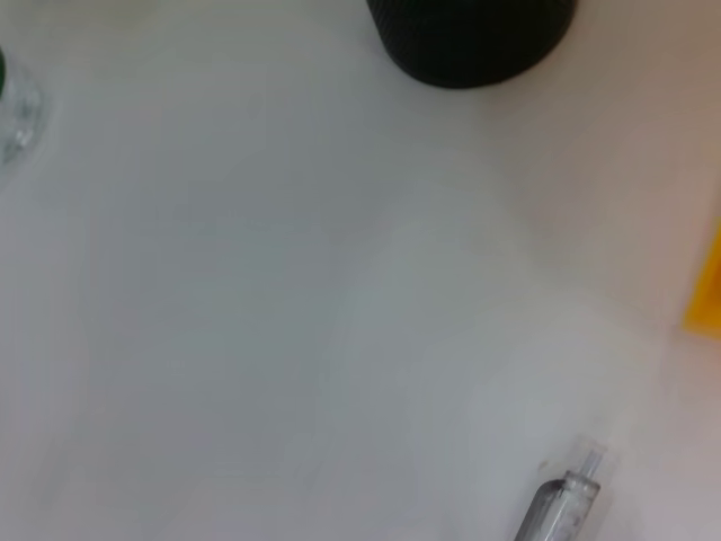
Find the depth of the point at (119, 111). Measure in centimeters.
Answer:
I'd say 31.3 centimeters.
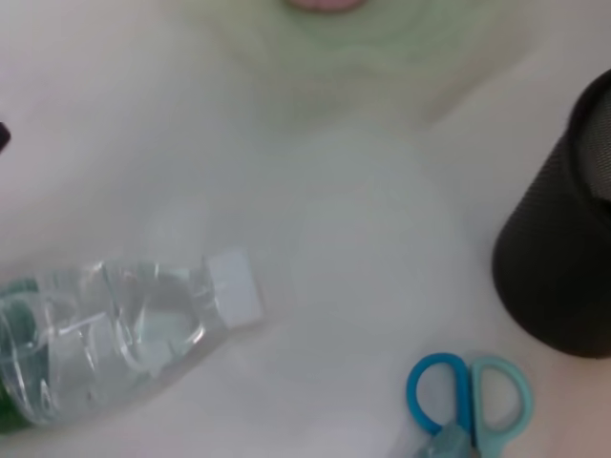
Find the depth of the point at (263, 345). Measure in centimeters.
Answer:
I'd say 26.5 centimeters.
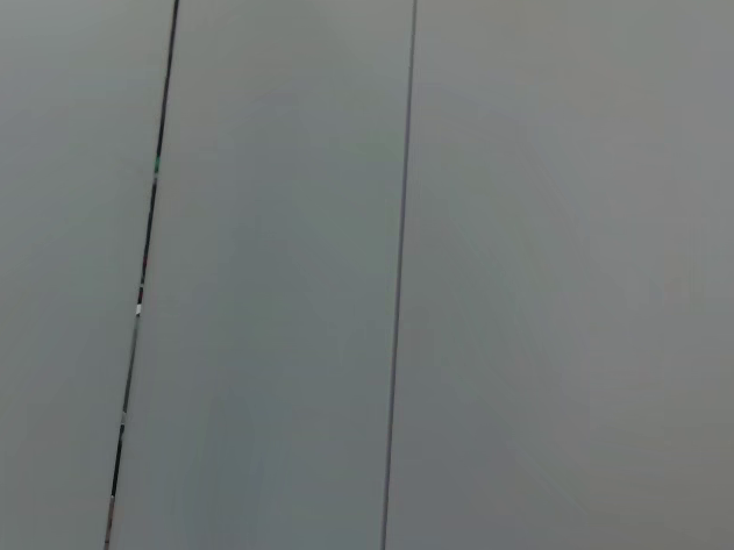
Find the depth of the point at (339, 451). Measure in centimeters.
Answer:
I'd say 49.7 centimeters.
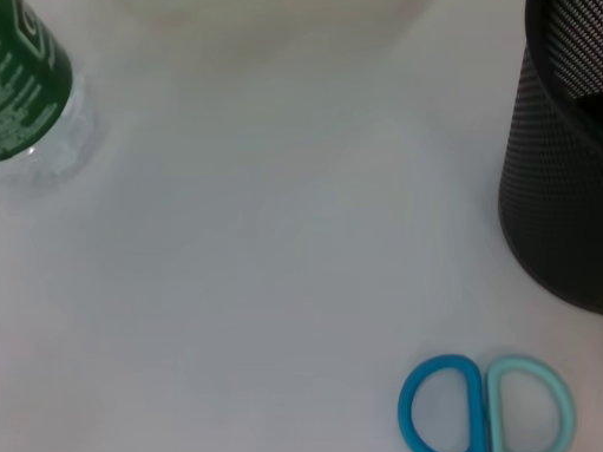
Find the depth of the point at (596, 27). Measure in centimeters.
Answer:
I'd say 21.5 centimeters.
